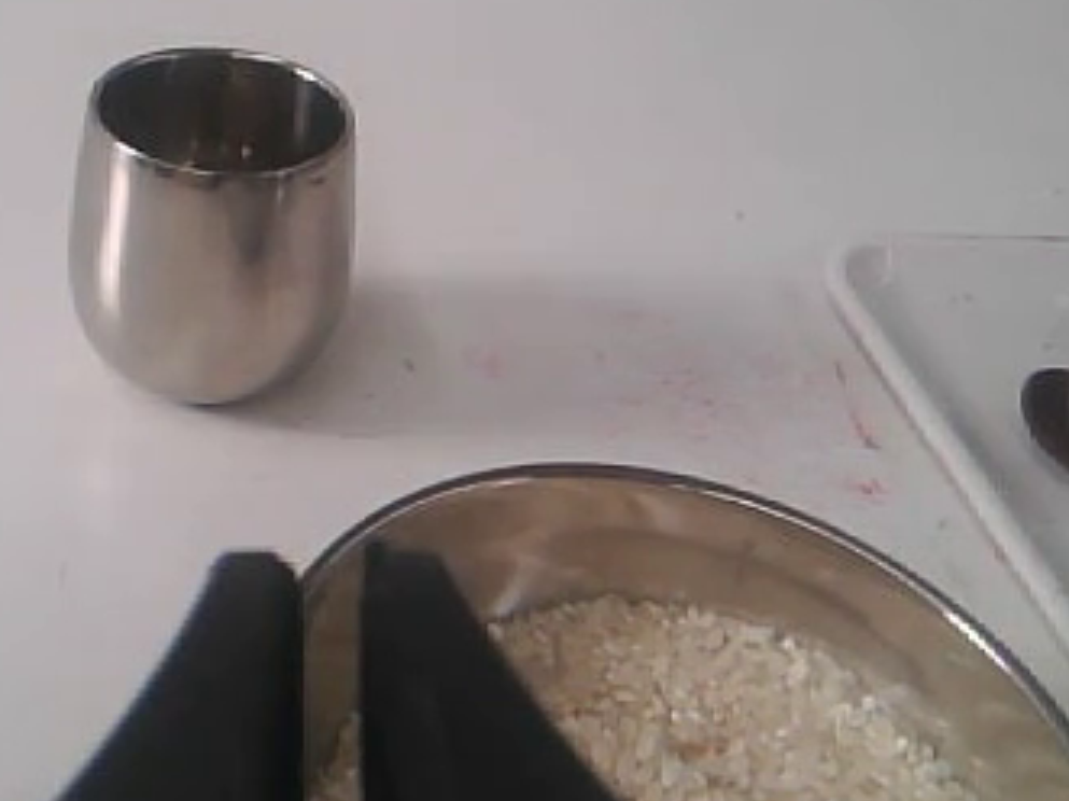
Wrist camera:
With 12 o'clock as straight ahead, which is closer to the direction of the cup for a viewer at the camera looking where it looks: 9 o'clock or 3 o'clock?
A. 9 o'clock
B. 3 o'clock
A
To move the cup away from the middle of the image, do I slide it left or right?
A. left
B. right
A
